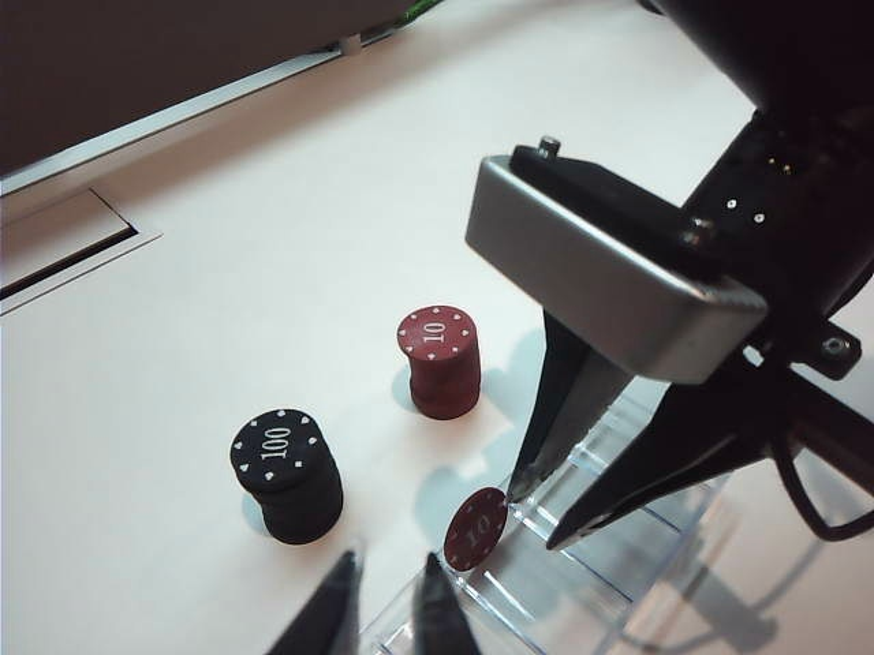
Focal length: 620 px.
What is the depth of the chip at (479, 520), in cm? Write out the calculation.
Physical span ≈ 3.8 cm
Opposite edges: (456, 569), (496, 488)
Span in pixels = √((496 - 456)² + (569 - 488)²) = 90 px
Depth = focal length × physical span / span in pixels = 620 × 3.8 / 90 = 26.2 cm
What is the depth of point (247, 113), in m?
0.601
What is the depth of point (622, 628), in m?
0.259
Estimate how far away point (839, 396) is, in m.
0.335
